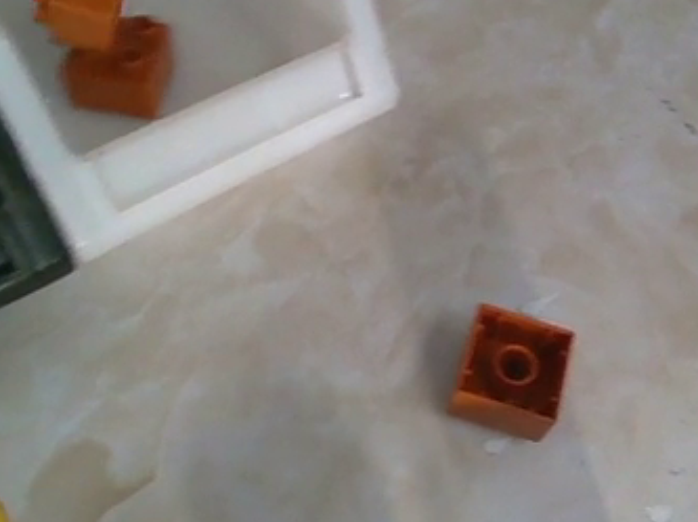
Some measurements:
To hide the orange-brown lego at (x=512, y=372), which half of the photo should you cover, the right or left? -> right
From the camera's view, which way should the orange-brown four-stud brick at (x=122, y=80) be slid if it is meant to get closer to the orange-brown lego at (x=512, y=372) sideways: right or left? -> right
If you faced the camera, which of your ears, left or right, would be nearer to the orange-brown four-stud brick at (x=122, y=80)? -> right
